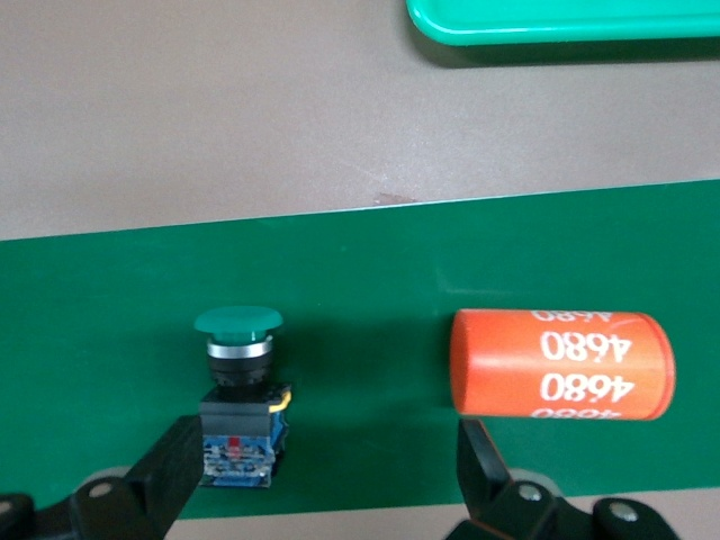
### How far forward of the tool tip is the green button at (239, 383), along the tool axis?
~1.1 inches.

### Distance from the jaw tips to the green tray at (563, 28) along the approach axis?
~4.0 inches.

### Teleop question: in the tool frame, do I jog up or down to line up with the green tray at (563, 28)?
Up.

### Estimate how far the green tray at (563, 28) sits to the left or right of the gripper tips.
Right: 4.9 inches.

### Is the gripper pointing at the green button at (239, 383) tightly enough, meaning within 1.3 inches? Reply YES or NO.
NO.

